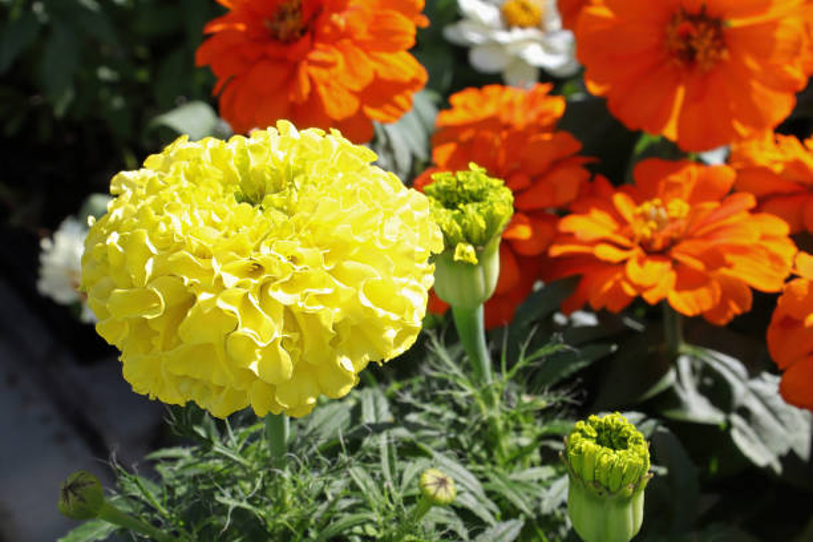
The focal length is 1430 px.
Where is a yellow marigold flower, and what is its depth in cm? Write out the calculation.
Position in the image: (258, 270)
Edge pixels: (83, 288), (441, 243)
Apparent size = √((441 - 83)² + (288 - 243)²) = 361 px
Actual size ≈ 6.9 cm
Distance = focal length · actual size / apparent size = 1430 · 6.9 / 361 = 27.3 cm
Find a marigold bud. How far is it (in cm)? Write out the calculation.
Position in the image: (469, 233)
Edge pixels: (466, 307), (470, 164)
Apparent size = √((470 - 466)² + (307 - 164)²) = 143 px
Actual size ≈ 3.1 cm
Distance = focal length · actual size / apparent size = 1430 · 3.1 / 143 = 31.0 cm
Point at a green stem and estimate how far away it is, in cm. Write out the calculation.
Position in the image: (474, 342)
Edge pixels: (464, 307), (488, 385)
Apparent size = √((488 - 464)² + (385 - 307)²) = 82 px
Actual size ≈ 1.9 cm
Distance = focal length · actual size / apparent size = 1430 · 1.9 / 82 = 33.1 cm
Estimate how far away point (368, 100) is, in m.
0.377
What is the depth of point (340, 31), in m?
0.370
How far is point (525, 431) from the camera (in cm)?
34.5
